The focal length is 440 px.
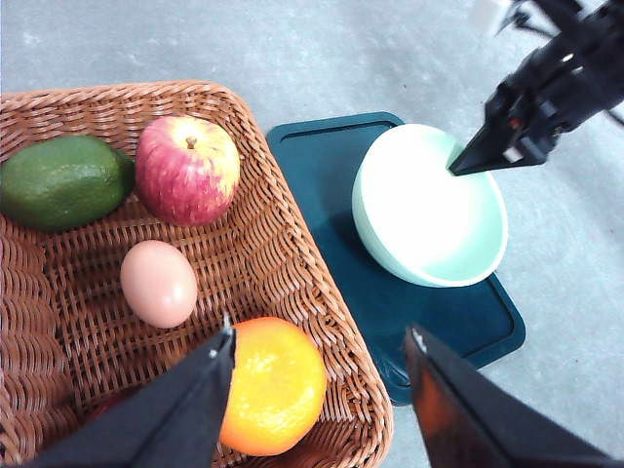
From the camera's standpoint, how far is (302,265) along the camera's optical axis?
0.309 metres

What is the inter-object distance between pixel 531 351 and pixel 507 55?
0.442 metres

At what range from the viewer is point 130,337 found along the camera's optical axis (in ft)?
0.959

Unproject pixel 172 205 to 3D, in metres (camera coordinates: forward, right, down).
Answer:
(0.300, -0.103, -0.019)

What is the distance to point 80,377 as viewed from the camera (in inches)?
10.65

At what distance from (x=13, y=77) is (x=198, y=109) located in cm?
15.9

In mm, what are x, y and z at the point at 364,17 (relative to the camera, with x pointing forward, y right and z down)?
(574, 51, -279)

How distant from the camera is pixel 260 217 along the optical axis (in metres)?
0.335

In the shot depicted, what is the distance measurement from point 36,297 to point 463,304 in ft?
1.084

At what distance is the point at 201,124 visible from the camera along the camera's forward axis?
31.6 cm

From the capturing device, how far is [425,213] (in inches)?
16.28

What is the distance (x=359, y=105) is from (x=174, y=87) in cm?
21.7

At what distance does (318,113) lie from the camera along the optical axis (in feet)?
1.516

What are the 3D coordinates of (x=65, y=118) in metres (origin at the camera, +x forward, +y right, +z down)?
(0.311, -0.181, -0.080)

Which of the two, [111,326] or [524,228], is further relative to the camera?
[524,228]

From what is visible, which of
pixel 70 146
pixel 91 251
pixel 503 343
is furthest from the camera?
pixel 503 343

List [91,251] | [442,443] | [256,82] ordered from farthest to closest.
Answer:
[256,82]
[91,251]
[442,443]

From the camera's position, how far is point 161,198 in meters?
0.297

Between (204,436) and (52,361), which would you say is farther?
(52,361)

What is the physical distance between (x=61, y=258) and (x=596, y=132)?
0.664m

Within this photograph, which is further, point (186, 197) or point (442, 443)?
point (186, 197)

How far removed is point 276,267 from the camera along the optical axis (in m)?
0.322

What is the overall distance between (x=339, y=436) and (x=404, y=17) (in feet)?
1.781
